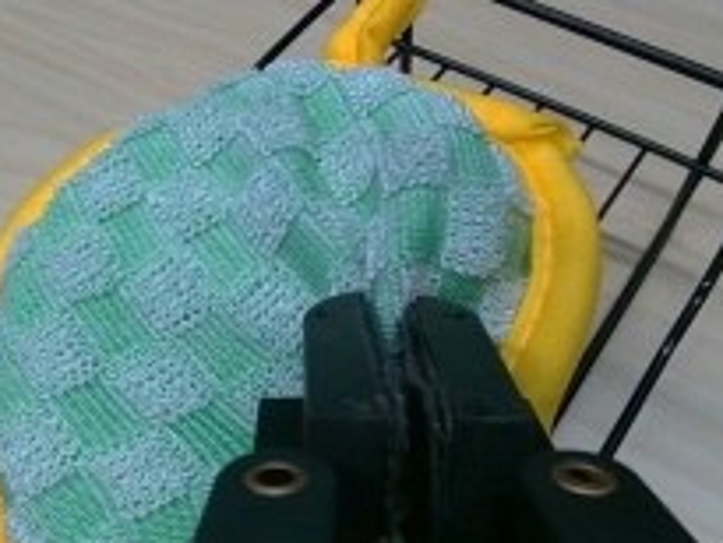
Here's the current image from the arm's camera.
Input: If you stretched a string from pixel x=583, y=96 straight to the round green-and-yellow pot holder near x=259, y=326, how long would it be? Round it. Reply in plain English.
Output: I get 23 cm.
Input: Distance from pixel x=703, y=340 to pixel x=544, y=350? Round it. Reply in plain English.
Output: 13 cm
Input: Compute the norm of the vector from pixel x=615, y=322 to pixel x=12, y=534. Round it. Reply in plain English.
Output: Just about 19 cm.
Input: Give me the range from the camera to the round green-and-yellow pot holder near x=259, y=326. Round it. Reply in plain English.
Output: Approximately 11 cm.
